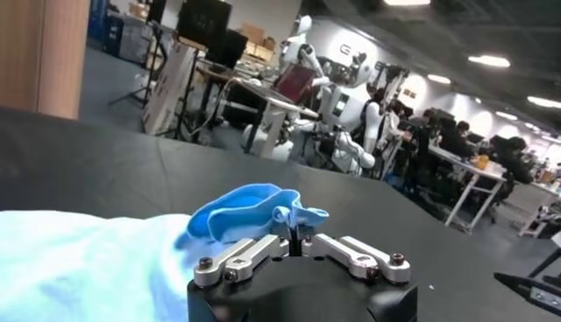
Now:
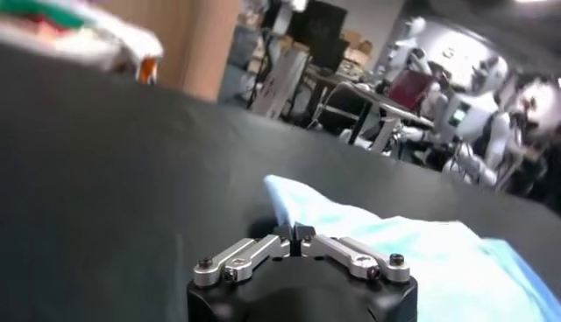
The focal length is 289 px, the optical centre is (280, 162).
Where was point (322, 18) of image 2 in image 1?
[205, 12]
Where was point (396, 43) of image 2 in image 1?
[288, 39]
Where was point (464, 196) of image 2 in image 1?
[300, 183]
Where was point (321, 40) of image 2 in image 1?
[206, 35]
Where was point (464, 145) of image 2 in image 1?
[342, 133]
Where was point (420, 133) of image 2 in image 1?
[311, 124]
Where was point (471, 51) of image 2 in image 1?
[364, 48]
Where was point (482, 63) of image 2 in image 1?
[354, 58]
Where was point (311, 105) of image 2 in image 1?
[205, 102]
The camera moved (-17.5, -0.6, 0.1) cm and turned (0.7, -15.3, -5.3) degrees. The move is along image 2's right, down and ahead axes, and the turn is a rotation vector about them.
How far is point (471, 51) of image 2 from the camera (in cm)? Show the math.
Same point in image 1: (364, 48)
Lens distortion: small
Without the rotation = (364, 48) rotated by (-0.7, 15.3, 5.3) degrees = (468, 51)
Shift in x = 468 − 471 = -3 px, too small to triangulate
Estimated depth ≈ 631.6 cm
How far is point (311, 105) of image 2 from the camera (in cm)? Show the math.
Same point in image 1: (205, 102)
Lens distortion: small
Without the rotation = (205, 102) rotated by (-0.7, 15.3, 5.3) degrees = (289, 104)
Shift in x = 289 − 311 = -22 px
Pixels from centre = 289 − 280 = 9 px
Depth = (focal length × move right − pixels from centre × move ahead) / shift = (289 × (-17.5) − 9 × 0.1) / (-22) = (-5057.5 − 0.9) / (-22) = -5058.4 / (-22) = 229.9 cm
